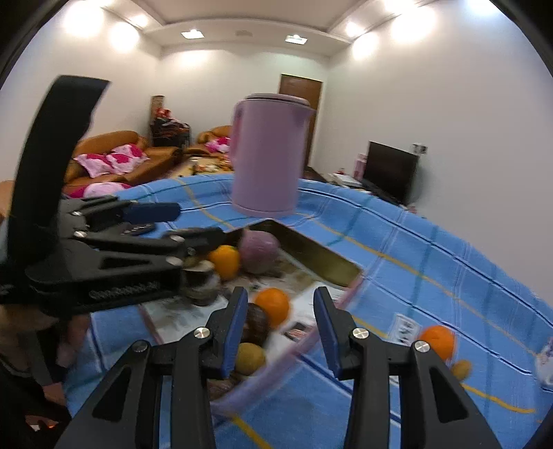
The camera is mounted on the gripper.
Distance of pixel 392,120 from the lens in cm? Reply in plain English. Approximately 176.4 cm.
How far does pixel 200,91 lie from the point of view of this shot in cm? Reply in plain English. The camera is 330.3 cm from pixel 200,91.
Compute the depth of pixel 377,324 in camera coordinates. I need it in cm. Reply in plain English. Looks like 20.2 cm.
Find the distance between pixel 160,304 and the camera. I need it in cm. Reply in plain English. Approximately 18.4 cm.
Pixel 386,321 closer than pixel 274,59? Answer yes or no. Yes.
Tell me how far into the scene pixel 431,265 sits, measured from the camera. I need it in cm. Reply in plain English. The depth is 29.7 cm.
